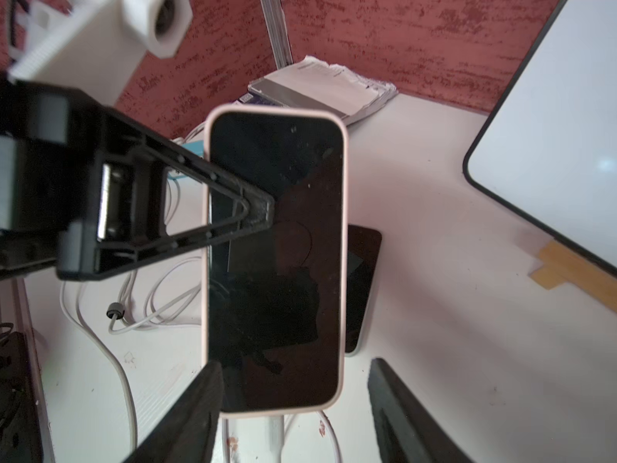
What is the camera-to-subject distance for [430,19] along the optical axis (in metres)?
0.435

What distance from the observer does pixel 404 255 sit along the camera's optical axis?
331 mm

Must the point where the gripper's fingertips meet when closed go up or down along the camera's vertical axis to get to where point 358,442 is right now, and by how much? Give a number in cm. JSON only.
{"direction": "down", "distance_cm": 12.8}

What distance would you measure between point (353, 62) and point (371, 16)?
0.097 m

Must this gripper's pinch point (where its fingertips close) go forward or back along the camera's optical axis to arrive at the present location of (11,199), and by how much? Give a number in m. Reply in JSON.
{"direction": "back", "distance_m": 0.018}

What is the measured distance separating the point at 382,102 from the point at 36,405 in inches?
26.22

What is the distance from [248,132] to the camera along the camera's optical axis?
0.426 feet

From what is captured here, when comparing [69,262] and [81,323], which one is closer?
[69,262]

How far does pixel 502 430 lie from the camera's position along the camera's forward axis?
9.11 inches

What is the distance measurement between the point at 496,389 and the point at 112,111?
0.338 m

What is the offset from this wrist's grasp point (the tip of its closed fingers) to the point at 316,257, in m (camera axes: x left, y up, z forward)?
(-0.010, 0.037, 0.043)

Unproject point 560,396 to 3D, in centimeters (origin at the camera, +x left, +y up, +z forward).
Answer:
(-21.4, -13.0, 23.7)

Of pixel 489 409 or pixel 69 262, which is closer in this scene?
pixel 69 262

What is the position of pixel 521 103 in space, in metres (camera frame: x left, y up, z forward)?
(-0.201, 0.114, 0.258)

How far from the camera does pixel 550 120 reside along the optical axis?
0.805 feet

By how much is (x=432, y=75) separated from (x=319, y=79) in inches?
8.45

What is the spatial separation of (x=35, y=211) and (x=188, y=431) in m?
0.088

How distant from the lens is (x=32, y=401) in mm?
303

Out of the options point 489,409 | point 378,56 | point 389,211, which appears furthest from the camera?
point 378,56

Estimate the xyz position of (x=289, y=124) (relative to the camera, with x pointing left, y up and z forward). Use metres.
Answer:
(0.010, 0.052, 0.133)

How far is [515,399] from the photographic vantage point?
0.241 metres

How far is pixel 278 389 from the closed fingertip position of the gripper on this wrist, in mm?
50

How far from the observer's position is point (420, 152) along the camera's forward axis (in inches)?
16.54

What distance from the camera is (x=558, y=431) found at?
22.6 cm

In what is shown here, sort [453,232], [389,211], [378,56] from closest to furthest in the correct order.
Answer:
1. [453,232]
2. [389,211]
3. [378,56]

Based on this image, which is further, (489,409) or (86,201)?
(489,409)

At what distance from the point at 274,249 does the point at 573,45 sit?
292 mm
